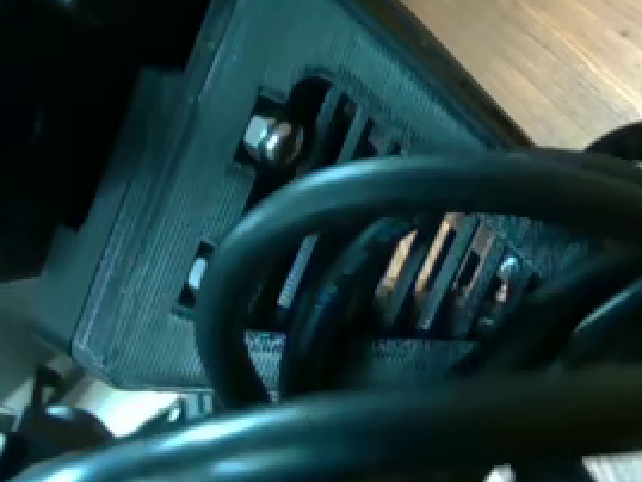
Of the point at (614,225) and the point at (464,306), the one with the larger depth is the point at (464,306).
When the point at (48,44) and the point at (566,132) are compared by distance to the camera, the closer is the point at (48,44).
Along the camera's viewing axis, the point at (127,199) is 10.7 centimetres out.
Straight-line distance, the point at (566,132) to the point at (614,225): 44.4 centimetres.
The distance from the camera to the point at (368,289) is 9.9 centimetres.
